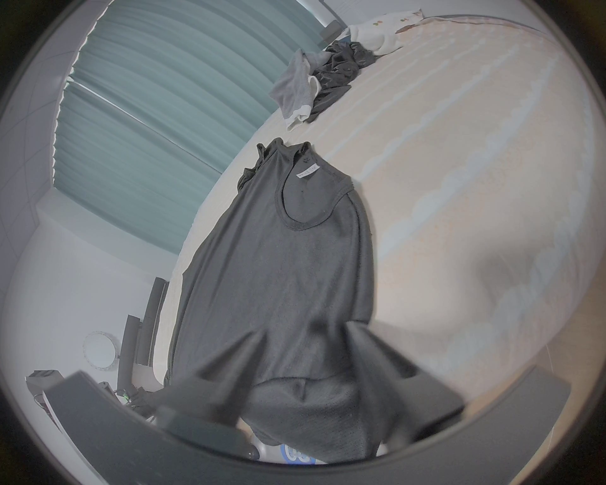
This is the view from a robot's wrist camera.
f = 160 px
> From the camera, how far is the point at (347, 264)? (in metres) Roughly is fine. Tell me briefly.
Seen from the camera, the point at (347, 264) lies at a depth of 0.12 metres.
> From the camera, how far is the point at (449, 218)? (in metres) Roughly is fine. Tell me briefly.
Seen from the camera, the point at (449, 218) lies at a depth of 0.08 metres.
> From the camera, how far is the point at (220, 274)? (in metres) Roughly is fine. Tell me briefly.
Seen from the camera, the point at (220, 274) lies at a depth of 0.27 metres.
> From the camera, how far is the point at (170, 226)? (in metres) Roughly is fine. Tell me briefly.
Seen from the camera, the point at (170, 226) lies at a depth of 1.84 metres.
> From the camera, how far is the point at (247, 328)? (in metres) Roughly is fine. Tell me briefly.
Seen from the camera, the point at (247, 328) lies at a depth of 0.17 metres.
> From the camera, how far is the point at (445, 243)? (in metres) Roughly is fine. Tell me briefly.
Seen from the camera, the point at (445, 243) lies at a depth of 0.08 metres.
